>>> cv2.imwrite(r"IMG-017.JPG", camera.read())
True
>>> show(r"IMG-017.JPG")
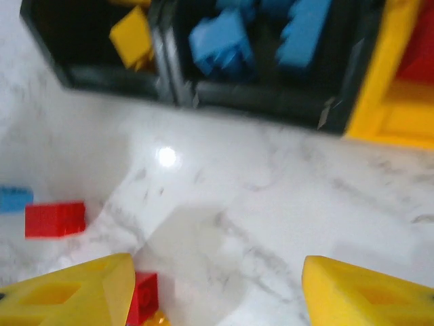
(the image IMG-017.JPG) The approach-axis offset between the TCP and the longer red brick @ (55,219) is 12.2cm.
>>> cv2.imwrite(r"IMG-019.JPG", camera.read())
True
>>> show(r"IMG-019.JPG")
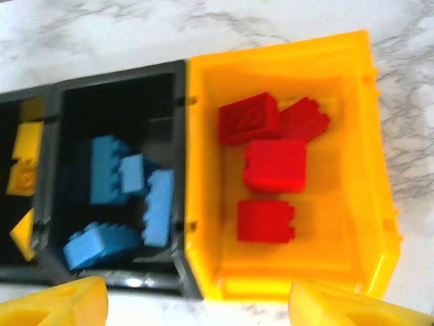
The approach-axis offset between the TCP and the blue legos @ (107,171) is 17.9cm.
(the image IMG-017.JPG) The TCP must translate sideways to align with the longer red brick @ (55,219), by 14.4cm to the left.
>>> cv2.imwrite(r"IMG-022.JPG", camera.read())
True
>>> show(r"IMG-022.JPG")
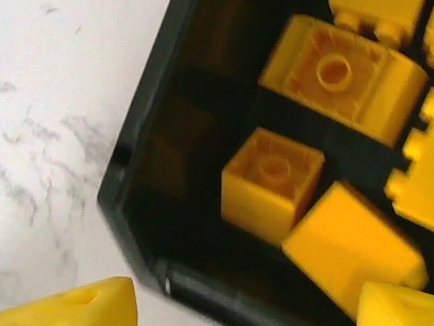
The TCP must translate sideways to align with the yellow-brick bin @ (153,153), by 3.0cm to the left.
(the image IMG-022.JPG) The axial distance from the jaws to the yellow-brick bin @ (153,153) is 5.2cm.
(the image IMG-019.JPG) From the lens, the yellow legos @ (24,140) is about 30.6cm away.
